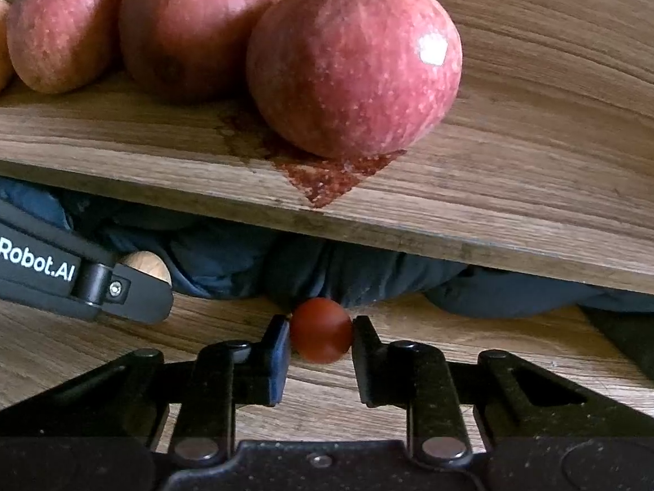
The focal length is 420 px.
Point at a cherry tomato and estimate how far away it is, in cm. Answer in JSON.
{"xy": [320, 336], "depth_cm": 14.9}
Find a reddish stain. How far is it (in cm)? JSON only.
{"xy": [333, 175], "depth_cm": 13.9}
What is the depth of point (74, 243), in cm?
8.3
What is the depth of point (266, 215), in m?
0.14
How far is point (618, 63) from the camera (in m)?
0.16
